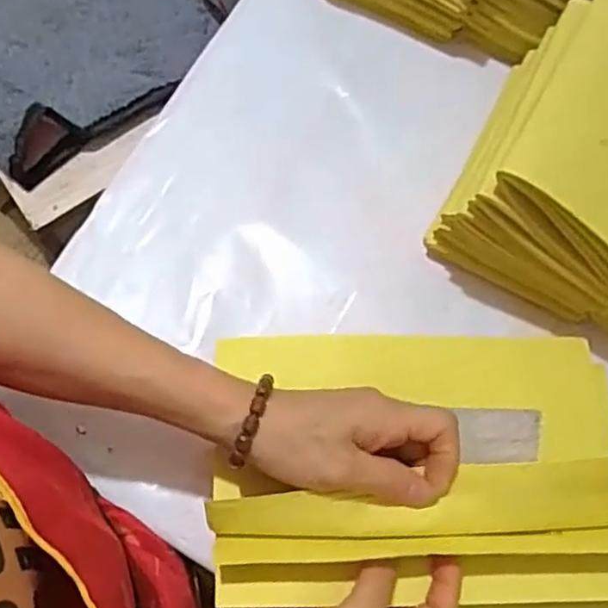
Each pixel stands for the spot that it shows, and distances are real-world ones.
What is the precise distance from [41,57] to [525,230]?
57.8 centimetres

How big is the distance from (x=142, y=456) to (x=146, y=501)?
3.1 centimetres

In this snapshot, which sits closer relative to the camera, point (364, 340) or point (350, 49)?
point (364, 340)

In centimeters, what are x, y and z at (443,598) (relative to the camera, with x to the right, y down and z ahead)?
(7.3, 15.5, 34.9)

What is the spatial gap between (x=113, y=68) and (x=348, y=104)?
0.329 meters

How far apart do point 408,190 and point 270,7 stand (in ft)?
0.600

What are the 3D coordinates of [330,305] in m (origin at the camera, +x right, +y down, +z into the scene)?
(0.018, 0.002, 0.486)

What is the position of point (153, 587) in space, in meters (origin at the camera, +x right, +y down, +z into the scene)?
(-0.088, 0.167, 0.379)

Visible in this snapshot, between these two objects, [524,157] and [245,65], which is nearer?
[524,157]

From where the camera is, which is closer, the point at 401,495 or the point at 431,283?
the point at 401,495

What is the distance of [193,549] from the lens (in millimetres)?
419

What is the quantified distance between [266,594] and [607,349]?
0.960 feet

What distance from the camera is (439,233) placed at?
0.478 m

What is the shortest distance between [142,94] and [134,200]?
0.297 metres

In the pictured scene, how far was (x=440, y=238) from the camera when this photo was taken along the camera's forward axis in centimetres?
48.1

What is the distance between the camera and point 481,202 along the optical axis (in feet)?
1.408

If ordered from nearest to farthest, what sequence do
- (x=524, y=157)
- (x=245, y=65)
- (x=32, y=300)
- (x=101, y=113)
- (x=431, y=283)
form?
(x=32, y=300) → (x=524, y=157) → (x=431, y=283) → (x=245, y=65) → (x=101, y=113)

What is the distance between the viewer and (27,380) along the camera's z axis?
332 millimetres

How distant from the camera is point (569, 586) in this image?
0.363 m

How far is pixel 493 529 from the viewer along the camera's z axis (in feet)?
1.195

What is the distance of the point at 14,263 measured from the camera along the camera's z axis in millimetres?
332

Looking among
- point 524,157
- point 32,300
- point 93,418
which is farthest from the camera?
point 93,418

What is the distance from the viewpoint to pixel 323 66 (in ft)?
1.840
